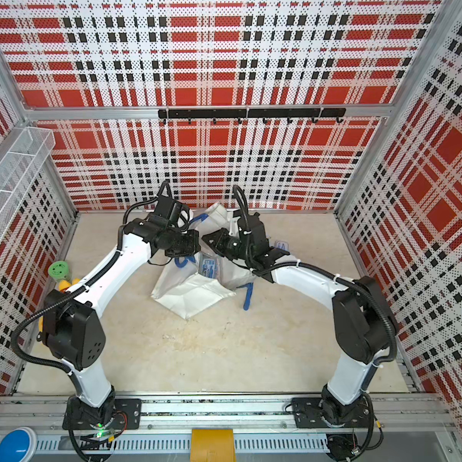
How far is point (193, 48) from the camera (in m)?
0.786
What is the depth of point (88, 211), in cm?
126.9
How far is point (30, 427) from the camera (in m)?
0.728
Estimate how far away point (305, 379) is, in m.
0.820
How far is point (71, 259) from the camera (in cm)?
109.5
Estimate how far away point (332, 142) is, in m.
1.023
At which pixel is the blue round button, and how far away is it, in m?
(22, 438), 0.702 m
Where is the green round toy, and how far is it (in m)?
(59, 270), 0.995 m
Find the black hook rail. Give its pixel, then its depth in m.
(214, 114), 0.895 m
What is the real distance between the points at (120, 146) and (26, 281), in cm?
56.8
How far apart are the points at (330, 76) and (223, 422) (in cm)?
102.6
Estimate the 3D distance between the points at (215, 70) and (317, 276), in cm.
65.6
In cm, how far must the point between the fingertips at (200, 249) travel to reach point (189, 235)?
10.6
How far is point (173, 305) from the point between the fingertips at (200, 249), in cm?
20.5
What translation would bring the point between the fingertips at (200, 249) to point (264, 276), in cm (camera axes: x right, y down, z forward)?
15.3, 6.0, -15.5
